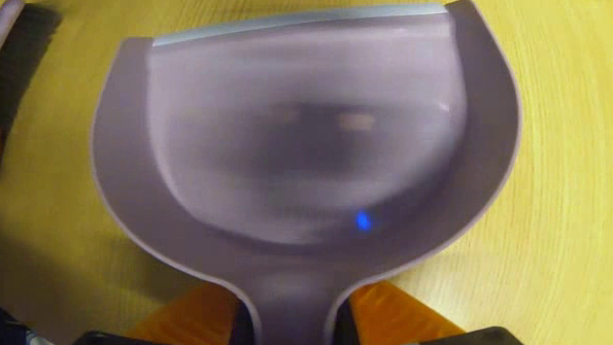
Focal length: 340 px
distance camera the surface at (177, 211) 15.9 cm.
The scooped lilac dustpan at (306, 126): less than 10 cm from camera? Return a boolean. False
what is distance between the surface at (136, 228) and the surface at (359, 209) 10.1 cm.
